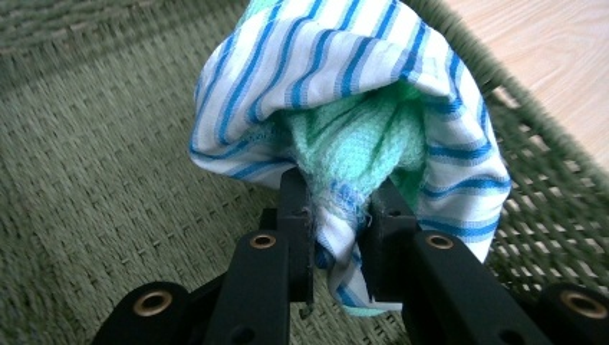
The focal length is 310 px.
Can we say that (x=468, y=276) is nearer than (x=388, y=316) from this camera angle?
Yes

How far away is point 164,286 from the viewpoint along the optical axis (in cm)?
6.2

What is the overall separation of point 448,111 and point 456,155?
16 millimetres

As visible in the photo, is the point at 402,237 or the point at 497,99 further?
the point at 497,99

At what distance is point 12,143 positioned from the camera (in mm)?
222

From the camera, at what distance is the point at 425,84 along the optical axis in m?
0.08

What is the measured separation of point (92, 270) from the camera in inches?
7.94

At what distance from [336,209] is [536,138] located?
0.400 feet

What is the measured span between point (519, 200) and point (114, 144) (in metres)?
0.27

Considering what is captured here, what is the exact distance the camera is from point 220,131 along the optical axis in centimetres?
9.8

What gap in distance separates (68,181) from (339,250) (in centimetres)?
22.0

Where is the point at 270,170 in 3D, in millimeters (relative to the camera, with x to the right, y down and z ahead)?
(-13, -1, 117)

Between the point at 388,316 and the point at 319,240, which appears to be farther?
the point at 388,316

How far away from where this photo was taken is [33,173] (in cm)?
21.7

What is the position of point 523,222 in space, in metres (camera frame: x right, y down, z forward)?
(0.132, 0.030, 0.186)

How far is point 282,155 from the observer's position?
114 millimetres

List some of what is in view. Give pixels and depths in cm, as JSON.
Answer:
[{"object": "basket floor", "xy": [92, 178], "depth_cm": 22.0}, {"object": "cloth", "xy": [345, 135], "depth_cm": 9.3}]

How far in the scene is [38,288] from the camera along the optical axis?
181mm
